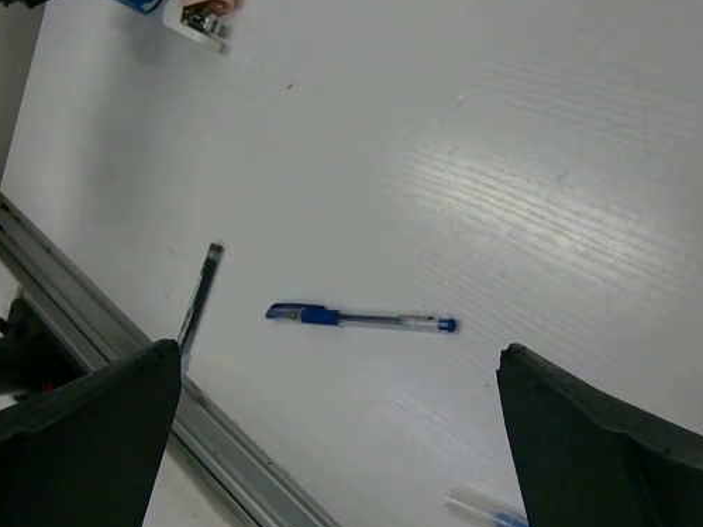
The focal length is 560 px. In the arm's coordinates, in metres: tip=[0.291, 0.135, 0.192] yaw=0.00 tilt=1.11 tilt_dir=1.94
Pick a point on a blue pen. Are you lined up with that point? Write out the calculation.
Blue pen: pixel (313, 314)
Going straight down, the gripper lands at: (548, 350)
Error right in the picture ≈ -0.155 m
Error up in the picture ≈ 0.024 m
Picture right, in the arm's axes = (cos(yaw), sin(yaw)) = (cos(0.00), sin(0.00)) = (1.000, 0.000)
Picture up, in the arm's axes = (-sin(yaw), cos(yaw)) = (0.000, 1.000)
Move = error right × picture right + error up × picture up = -0.155 × (1.000, 0.000) + 0.024 × (0.000, 1.000) = (-0.155, 0.024) m
New position = tip + move = (0.291, 0.135) + (-0.155, 0.024) = (0.136, 0.159) m
Distance to move = √((-0.155)² + 0.024²) = 0.157 m
Lined up (within 0.02 m)? 0.157 ≥ 0.02, so no
